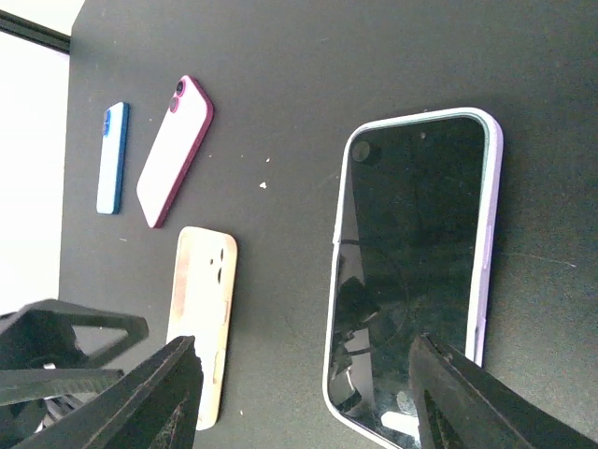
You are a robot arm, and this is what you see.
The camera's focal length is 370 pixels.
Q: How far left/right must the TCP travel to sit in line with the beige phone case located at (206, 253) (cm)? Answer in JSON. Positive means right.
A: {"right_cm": -8}
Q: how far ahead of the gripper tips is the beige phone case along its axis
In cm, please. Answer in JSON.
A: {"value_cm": 18}
